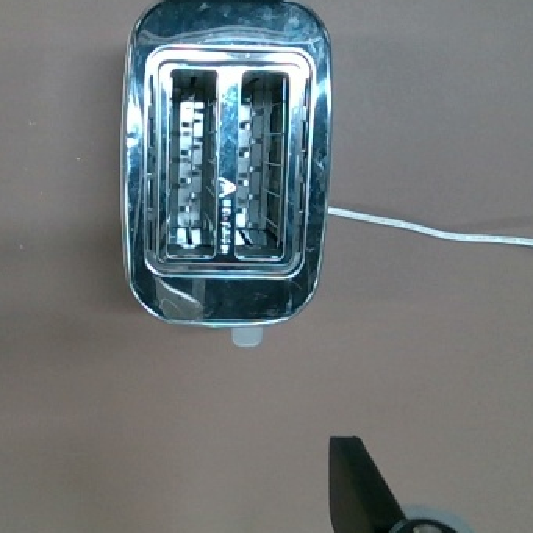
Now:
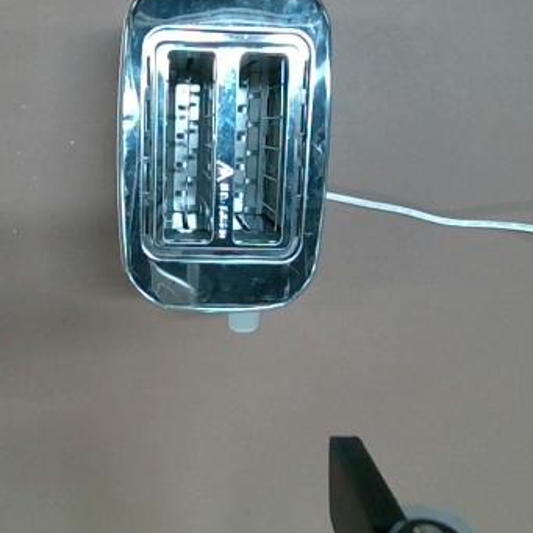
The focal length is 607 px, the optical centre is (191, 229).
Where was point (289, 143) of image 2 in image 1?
[291, 159]
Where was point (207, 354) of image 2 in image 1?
[211, 368]
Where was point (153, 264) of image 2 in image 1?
[158, 280]
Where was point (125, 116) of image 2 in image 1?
[129, 133]
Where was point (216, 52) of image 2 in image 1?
[218, 70]
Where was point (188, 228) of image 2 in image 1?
[192, 244]
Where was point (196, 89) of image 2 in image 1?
[200, 106]
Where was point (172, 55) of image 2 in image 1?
[176, 73]
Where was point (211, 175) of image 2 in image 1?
[214, 192]
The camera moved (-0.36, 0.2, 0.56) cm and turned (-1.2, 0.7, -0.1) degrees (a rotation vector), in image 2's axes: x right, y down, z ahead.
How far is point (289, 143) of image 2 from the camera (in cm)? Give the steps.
In image 1: (291, 159)
Lens distortion: small
With the camera's turn undone = (291, 159) rotated by (1.2, -0.7, 0.1) degrees = (284, 146)
Parallax in x = 284 - 289 = -5 px, too small to triangulate
Depth by eye ≈ 45.3 cm
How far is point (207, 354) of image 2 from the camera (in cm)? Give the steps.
In image 1: (211, 368)
Lens distortion: small
With the camera's turn undone = (211, 368) rotated by (1.2, -0.7, 0.1) degrees = (203, 355)
Parallax in x = 203 - 207 = -4 px, too small to triangulate
Depth by eye ≈ 65.6 cm
